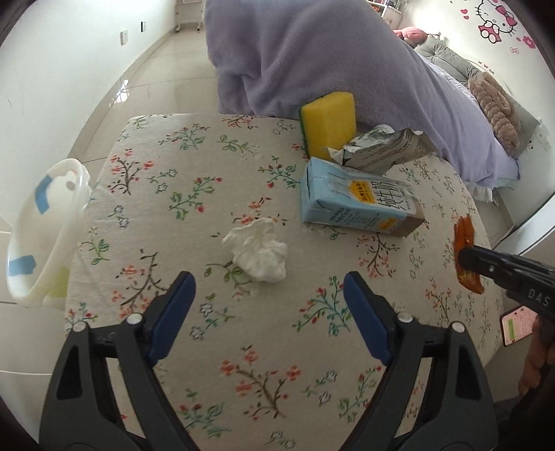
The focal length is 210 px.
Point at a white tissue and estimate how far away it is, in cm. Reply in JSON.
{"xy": [257, 252], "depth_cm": 13.9}
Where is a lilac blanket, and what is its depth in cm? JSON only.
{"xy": [278, 55], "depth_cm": 20.7}
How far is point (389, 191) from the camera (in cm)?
16.9
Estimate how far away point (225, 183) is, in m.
0.185
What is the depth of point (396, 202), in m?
0.163
